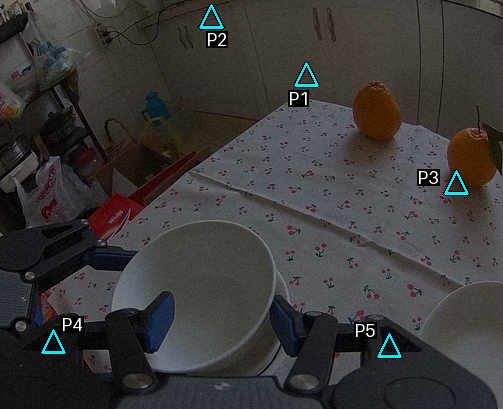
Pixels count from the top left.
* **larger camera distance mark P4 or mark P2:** Mark P2
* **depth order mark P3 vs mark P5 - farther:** Mark P3
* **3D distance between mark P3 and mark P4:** 45 cm
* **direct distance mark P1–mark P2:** 57 cm
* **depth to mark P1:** 114 cm
